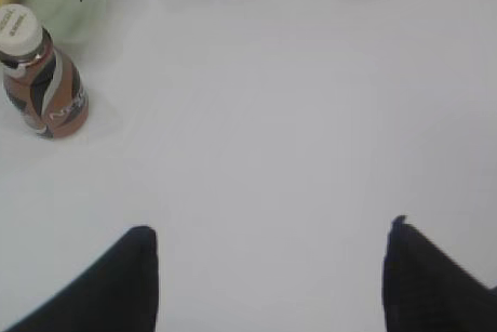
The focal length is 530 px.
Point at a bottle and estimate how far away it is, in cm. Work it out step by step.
Pixel: (43, 87)
Edges: (6, 91), (61, 52)
Apparent span = sqrt((61 - 6)^2 + (91 - 52)^2) = 67 px
Real span ≈ 5.1 cm
Distance from the camera = focal length * real span / apparent span = 530 * 5.1 / 67 = 40.3 cm
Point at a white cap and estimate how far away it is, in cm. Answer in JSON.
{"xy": [15, 29], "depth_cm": 34.6}
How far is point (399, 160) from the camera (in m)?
0.548
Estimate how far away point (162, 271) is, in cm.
47.0
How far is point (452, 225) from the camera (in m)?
0.534
